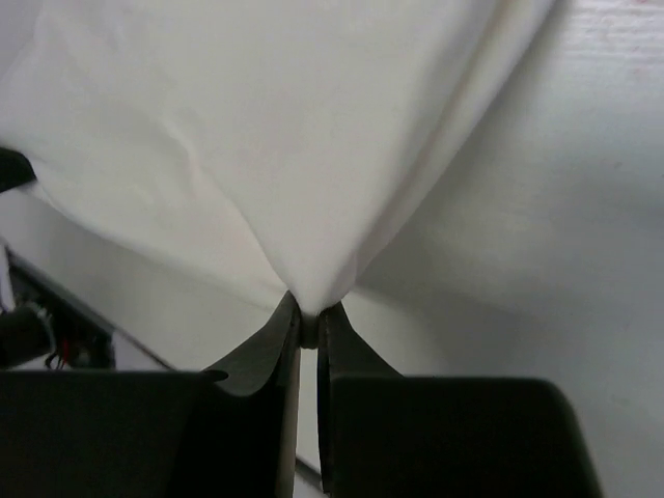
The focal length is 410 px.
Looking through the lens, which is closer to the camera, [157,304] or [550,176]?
[550,176]

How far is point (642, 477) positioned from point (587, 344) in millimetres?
63

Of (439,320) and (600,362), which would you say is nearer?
(600,362)

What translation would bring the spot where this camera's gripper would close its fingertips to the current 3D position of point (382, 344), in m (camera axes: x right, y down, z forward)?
(0.035, 0.034, 0.081)

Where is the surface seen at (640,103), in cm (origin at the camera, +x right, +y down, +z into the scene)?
(10.6, -5.2, 13.8)

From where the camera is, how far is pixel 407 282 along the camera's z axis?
0.688ft

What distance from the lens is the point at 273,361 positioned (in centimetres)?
8.3

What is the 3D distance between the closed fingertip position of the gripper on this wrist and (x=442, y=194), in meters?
0.081

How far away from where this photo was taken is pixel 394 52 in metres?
0.165

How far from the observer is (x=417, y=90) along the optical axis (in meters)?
0.163

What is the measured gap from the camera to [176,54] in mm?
233

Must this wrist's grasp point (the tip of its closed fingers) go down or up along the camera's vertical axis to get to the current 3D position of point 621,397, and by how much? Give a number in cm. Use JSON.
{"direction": "down", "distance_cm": 4.3}

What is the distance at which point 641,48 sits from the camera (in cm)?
13.4

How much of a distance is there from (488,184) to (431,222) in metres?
0.032

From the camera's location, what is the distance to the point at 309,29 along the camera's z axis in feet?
0.615

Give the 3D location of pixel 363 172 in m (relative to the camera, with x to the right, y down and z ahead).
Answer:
(0.014, -0.037, 0.182)

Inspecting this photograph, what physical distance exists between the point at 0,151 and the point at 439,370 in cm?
24.8

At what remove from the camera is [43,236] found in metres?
0.453

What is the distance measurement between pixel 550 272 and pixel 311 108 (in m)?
0.131

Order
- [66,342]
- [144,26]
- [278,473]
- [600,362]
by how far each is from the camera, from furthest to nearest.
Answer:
[66,342]
[144,26]
[600,362]
[278,473]

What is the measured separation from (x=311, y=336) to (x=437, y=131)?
0.112 metres

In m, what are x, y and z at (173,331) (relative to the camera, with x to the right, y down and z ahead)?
(-0.138, 0.066, 0.352)

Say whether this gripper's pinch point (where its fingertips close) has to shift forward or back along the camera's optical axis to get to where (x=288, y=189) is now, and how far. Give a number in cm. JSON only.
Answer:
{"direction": "forward", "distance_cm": 5.5}

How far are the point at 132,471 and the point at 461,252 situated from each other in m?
0.178

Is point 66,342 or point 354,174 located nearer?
point 354,174

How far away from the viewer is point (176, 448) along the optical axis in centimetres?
3.0

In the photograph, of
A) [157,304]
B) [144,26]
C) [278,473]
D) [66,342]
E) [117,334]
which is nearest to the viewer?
[278,473]
